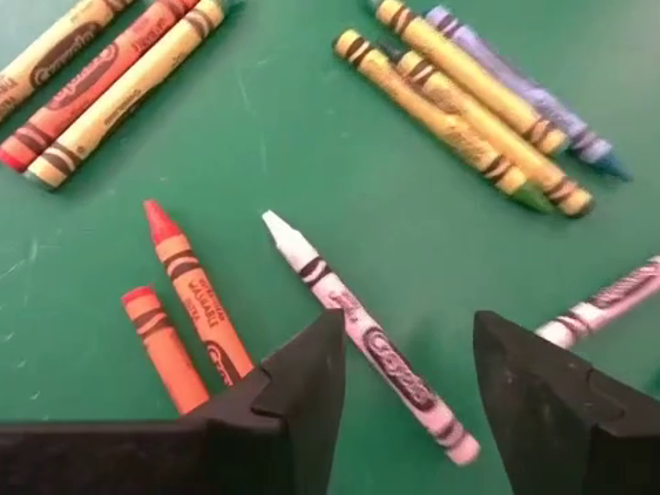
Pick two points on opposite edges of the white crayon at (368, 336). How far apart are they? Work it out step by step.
Physical span ≈ 9.4 cm
Edge pixels: (264, 213), (472, 460)
Apparent span = √((472 - 264)² + (460 - 213)²) = 323 px
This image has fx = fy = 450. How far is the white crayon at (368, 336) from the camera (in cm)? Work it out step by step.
Depth = focal length × physical span / apparent span = 450 × 9.4 / 323 = 13.1 cm
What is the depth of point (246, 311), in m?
0.131
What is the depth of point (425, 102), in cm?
14.7
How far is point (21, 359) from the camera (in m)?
0.122
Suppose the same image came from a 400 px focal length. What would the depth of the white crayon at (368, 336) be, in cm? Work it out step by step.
Depth = focal length × physical span / apparent span = 400 × 9.4 / 323 = 11.6 cm
